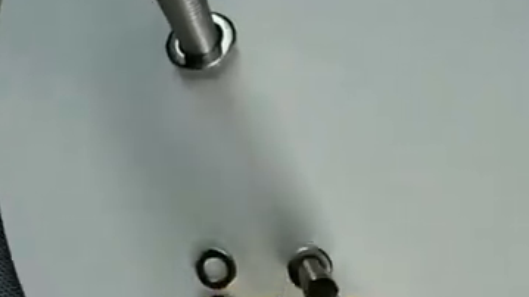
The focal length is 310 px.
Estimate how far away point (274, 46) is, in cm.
16.6
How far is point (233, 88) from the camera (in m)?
0.16
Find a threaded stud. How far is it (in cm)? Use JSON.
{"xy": [189, 18], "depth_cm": 11.7}
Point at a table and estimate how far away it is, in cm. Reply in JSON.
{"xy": [464, 77], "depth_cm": 16.7}
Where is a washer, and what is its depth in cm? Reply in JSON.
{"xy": [215, 265], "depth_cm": 14.1}
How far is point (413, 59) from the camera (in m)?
0.17
